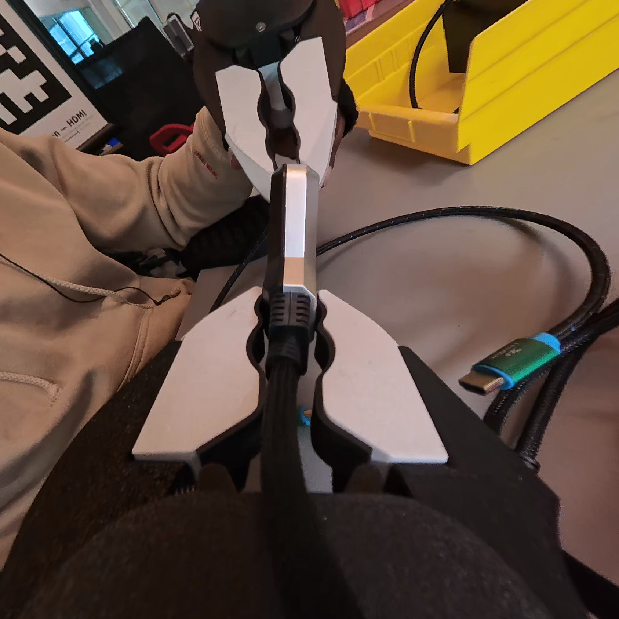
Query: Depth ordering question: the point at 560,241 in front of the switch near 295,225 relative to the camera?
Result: No.
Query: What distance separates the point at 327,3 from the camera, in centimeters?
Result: 17.3 centimeters.
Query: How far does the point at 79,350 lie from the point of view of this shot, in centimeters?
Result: 28.7 centimeters.
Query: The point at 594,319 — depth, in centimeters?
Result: 14.7 centimeters.
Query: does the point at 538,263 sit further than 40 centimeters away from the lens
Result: No.
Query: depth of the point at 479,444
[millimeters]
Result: 68 millimeters.
